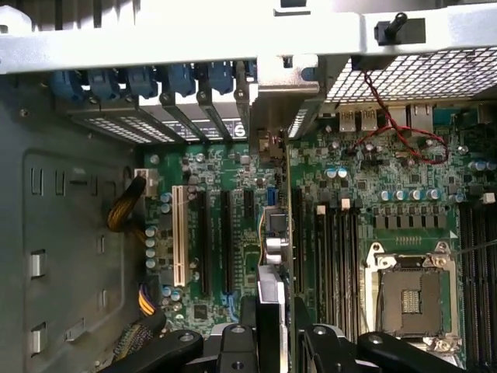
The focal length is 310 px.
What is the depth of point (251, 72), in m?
0.159
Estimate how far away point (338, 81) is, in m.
0.193
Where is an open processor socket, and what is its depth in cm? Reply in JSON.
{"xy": [411, 295], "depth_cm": 26.0}
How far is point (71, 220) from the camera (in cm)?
18.5
